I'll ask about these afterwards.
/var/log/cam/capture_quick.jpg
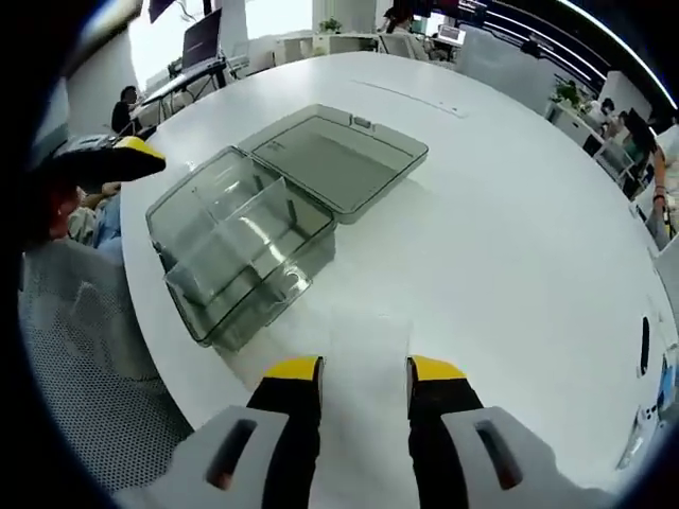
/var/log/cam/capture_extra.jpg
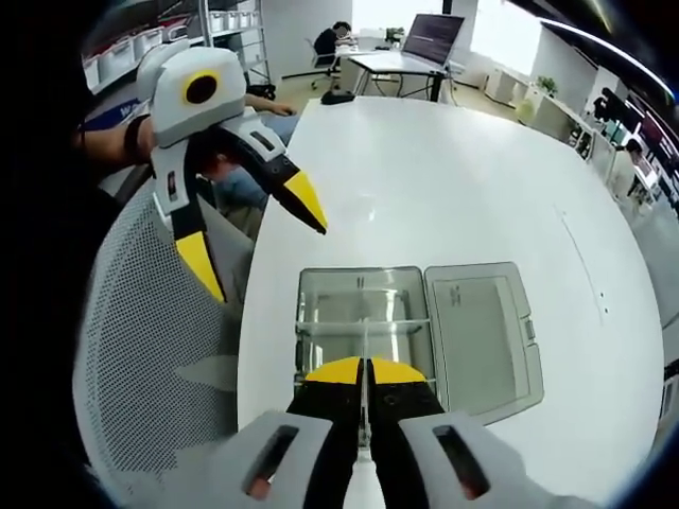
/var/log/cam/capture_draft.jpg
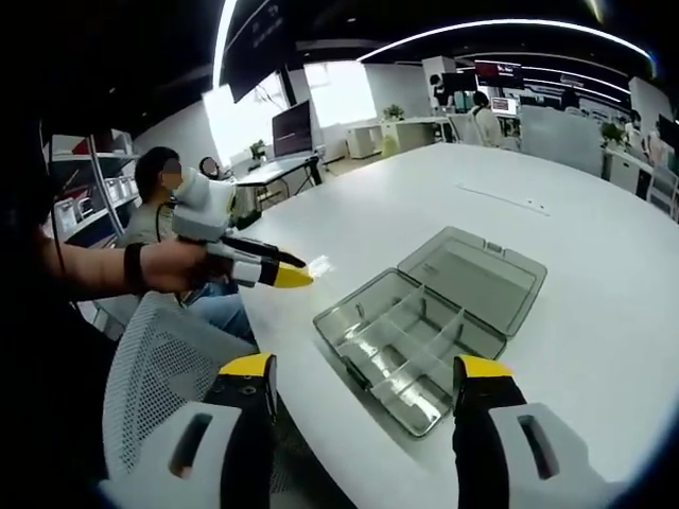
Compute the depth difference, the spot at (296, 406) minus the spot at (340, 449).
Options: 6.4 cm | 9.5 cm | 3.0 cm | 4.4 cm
4.4 cm
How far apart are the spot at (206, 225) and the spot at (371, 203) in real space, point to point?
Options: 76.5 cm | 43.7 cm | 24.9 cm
43.7 cm
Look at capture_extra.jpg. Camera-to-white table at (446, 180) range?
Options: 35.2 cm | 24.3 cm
35.2 cm
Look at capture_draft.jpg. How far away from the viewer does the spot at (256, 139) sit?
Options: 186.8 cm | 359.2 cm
359.2 cm
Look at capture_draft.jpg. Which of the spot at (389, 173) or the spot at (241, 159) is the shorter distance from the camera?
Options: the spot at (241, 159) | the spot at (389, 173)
the spot at (389, 173)
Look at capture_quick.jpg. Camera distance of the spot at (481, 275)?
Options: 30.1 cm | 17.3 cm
17.3 cm
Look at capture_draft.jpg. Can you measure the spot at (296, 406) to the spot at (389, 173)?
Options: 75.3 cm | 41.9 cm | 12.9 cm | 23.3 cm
75.3 cm
